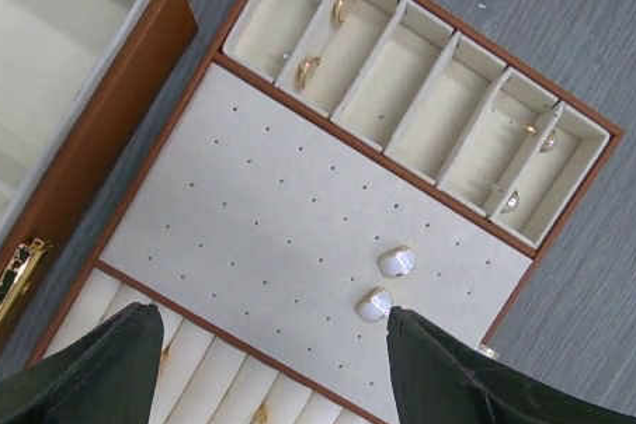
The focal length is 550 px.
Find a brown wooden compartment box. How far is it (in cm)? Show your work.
Location: (350, 127)
Opposite edges: (154, 144), (488, 350)
Size in pixels = √((488 − 154)² + (350 − 144)²) = 392 px
Actual size ≈ 15.4 cm
Depth = focal length × actual size / size in pixels = 550 × 15.4 / 392 = 21.6 cm
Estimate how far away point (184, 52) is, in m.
0.226
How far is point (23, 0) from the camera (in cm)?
21.7
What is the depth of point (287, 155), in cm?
21.1
